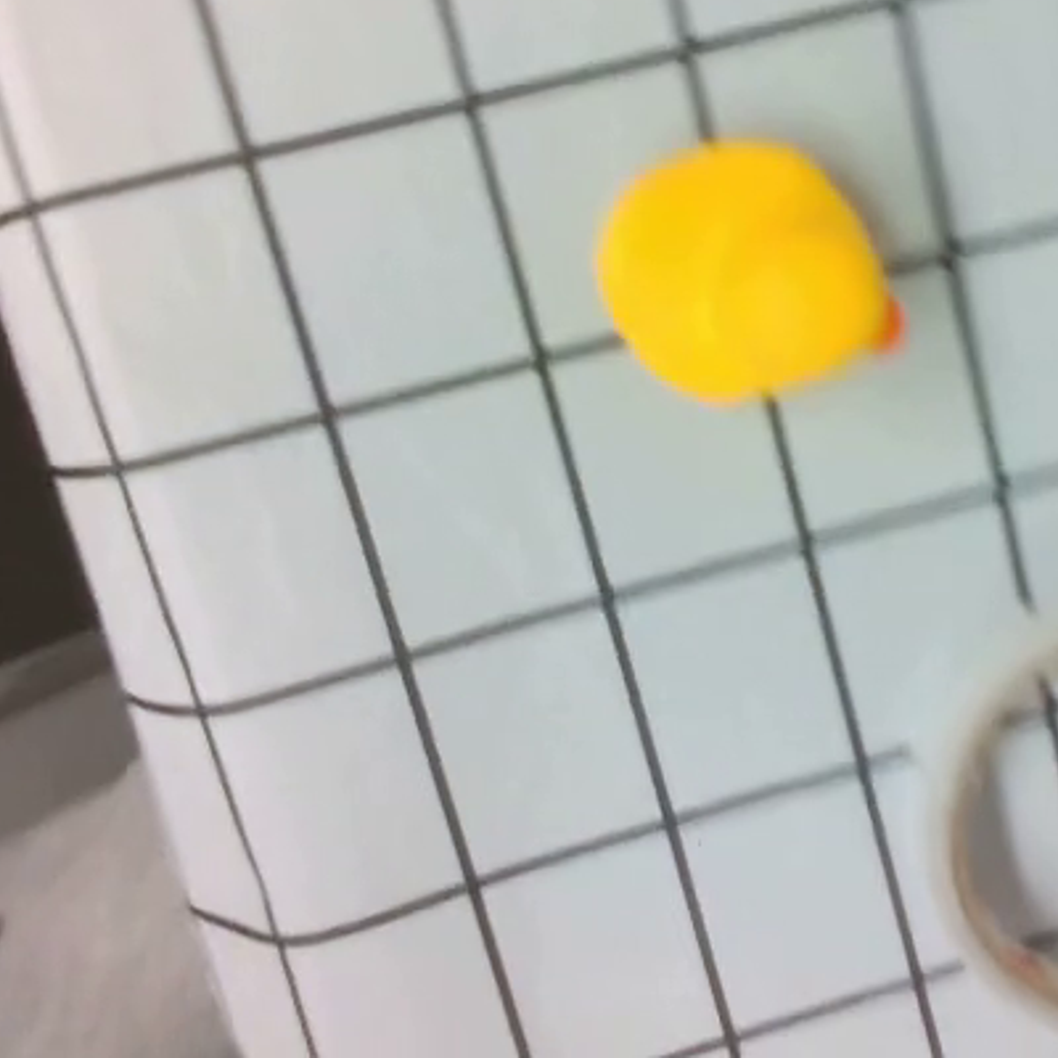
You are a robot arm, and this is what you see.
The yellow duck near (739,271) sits 28 centimetres from the camera.
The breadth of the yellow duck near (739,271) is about 5 centimetres.
